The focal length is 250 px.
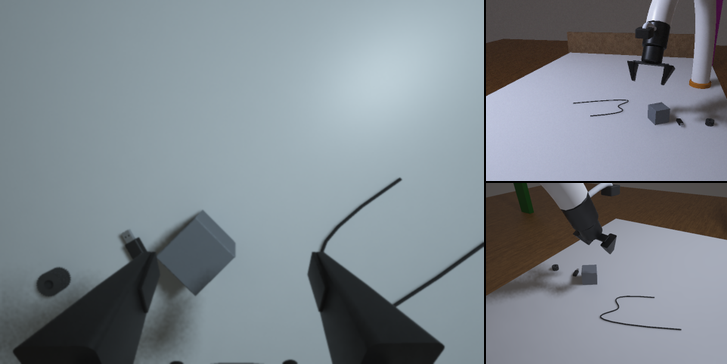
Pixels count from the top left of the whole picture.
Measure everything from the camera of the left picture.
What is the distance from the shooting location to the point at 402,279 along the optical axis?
0.909ft

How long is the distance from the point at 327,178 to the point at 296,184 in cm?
3.4

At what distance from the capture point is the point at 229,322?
0.273 metres

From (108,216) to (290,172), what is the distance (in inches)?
7.77

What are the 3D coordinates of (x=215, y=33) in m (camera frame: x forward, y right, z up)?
(0.265, -0.027, 0.154)

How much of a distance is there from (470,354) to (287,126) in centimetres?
32.3

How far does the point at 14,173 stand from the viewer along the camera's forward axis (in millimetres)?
262

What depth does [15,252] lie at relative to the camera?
264mm

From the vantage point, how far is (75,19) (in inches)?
10.24

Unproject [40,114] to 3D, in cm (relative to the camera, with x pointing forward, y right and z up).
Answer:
(26.1, -20.8, 6.9)

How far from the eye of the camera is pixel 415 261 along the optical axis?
277mm

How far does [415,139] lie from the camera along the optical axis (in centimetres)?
27.4

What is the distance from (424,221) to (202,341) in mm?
273

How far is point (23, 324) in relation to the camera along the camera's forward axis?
266 mm

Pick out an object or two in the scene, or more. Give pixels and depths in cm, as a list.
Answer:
- plug (133, 244): 25.7 cm
- cube (198, 252): 22.0 cm
- gear (53, 282): 25.1 cm
